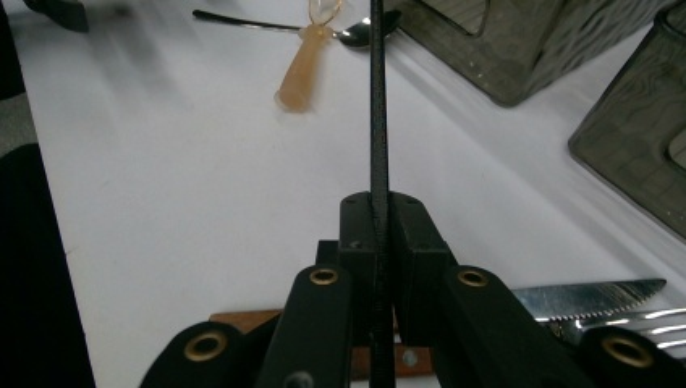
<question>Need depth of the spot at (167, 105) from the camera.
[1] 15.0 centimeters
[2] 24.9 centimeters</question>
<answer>2</answer>
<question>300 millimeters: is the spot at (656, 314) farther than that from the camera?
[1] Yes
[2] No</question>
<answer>2</answer>
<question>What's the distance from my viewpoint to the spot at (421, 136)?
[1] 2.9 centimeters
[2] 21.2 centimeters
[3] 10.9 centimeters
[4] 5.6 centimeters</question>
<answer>2</answer>
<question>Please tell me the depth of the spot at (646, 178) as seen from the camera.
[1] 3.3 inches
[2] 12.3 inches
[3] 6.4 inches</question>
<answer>3</answer>
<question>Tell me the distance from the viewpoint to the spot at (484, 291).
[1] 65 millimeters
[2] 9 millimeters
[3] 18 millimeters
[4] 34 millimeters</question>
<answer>1</answer>
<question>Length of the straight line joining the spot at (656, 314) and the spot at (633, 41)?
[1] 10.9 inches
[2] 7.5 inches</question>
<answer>2</answer>
